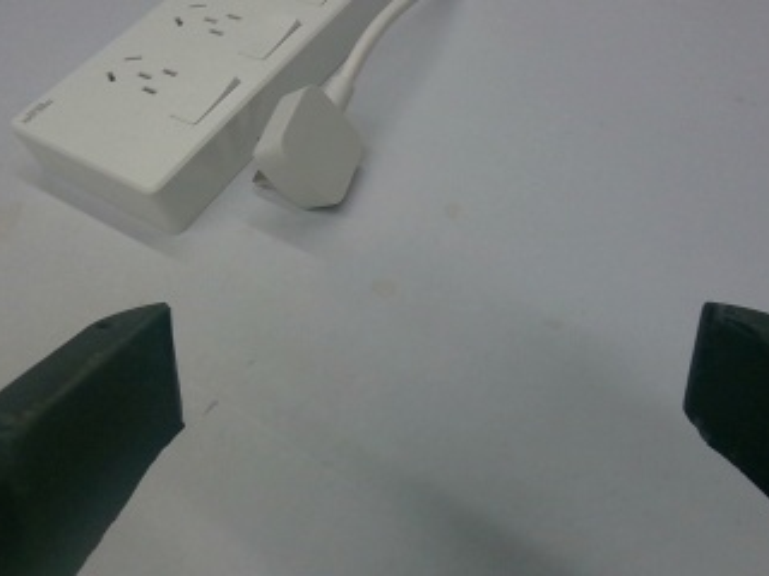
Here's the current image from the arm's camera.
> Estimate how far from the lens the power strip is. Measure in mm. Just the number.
205
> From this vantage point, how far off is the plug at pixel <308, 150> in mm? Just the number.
187
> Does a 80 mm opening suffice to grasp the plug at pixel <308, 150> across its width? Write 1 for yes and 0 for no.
1
